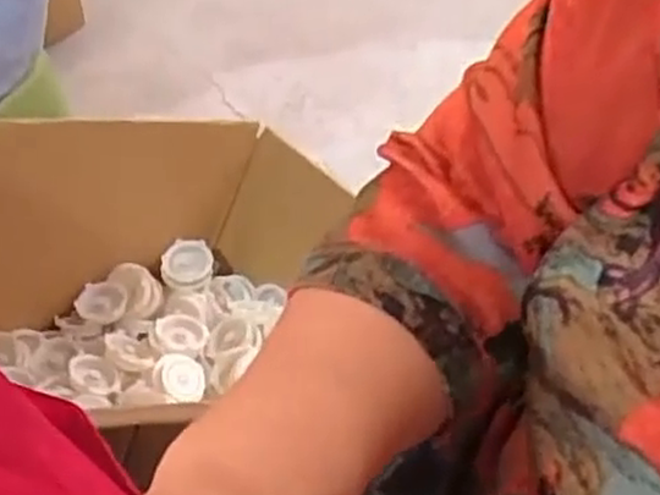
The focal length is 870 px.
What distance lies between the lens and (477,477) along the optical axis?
1.307ft

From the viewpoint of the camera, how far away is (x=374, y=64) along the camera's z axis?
1.591 m

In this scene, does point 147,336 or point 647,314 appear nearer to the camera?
point 647,314

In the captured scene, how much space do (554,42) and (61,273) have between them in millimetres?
760

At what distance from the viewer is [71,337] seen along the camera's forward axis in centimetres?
92.8

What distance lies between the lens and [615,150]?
27.6 centimetres

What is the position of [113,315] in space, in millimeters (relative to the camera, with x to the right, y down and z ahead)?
(-243, 77, 952)

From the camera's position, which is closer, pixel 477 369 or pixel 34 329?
pixel 477 369

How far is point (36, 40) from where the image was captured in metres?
0.855

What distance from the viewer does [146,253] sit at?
983mm

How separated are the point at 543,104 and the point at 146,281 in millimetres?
751

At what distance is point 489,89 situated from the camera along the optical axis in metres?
0.316

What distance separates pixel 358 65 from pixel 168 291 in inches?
29.43

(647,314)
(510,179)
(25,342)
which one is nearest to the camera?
(647,314)

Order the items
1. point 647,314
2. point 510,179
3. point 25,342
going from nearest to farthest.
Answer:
point 647,314
point 510,179
point 25,342

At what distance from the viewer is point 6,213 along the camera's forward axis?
0.852 meters

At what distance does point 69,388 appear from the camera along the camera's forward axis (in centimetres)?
85.8

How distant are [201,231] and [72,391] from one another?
0.246 metres

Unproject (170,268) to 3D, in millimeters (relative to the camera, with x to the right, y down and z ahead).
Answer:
(-186, 24, 996)

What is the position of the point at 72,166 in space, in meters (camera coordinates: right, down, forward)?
(-0.264, -0.083, 0.865)

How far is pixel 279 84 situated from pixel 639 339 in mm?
1358

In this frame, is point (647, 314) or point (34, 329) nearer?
point (647, 314)

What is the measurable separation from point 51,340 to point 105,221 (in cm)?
14.7
